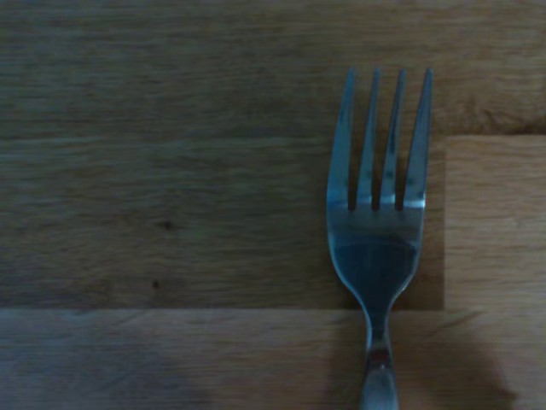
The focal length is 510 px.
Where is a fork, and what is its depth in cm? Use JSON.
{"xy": [374, 243], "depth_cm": 14.6}
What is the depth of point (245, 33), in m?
0.152
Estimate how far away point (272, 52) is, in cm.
15.2
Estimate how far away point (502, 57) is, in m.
0.150
